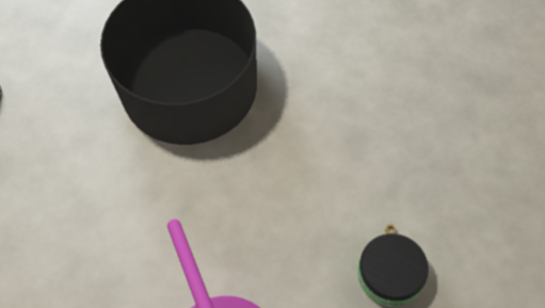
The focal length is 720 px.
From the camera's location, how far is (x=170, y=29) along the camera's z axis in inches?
41.63

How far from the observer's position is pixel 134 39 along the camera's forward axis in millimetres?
1026

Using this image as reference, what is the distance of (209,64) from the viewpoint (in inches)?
40.88

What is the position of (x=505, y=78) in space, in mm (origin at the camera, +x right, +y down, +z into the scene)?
(340, -111, 1025)

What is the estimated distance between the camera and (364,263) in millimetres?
873

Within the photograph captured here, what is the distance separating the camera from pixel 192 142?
0.980m

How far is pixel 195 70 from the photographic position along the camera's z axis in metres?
1.034

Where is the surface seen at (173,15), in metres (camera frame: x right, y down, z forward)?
(-0.143, -0.200, 1.033)

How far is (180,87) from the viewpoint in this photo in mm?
1022

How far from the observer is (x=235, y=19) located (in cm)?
100.1

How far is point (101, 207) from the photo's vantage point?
0.949 meters
